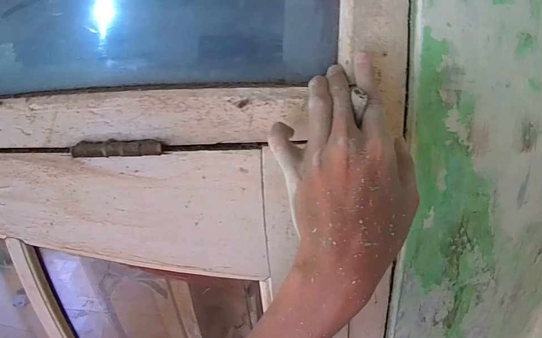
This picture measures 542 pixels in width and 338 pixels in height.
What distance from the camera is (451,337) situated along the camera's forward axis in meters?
0.400

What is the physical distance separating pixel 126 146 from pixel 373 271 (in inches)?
7.92

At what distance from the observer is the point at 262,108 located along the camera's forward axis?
0.271m

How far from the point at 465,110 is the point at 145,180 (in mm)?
300

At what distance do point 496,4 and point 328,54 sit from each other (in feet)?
0.607

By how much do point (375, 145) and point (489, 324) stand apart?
40.9 centimetres

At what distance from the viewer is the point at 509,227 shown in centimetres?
34.9

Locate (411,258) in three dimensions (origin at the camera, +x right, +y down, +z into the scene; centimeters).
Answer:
(14.5, 10.0, 33.9)

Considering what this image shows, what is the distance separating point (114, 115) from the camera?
25.7 centimetres

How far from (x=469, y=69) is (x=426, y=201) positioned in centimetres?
13.9

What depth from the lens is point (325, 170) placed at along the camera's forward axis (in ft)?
0.728

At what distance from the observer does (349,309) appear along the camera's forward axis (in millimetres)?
201

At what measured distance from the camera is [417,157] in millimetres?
302

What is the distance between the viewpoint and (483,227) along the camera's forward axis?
1.121ft

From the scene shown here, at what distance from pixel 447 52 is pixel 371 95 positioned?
0.340 feet

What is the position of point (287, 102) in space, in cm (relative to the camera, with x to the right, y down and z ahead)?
(1.3, -5.3, 27.3)

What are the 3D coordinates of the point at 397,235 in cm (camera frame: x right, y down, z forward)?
(8.1, 4.5, 21.4)

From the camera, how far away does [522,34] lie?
273mm
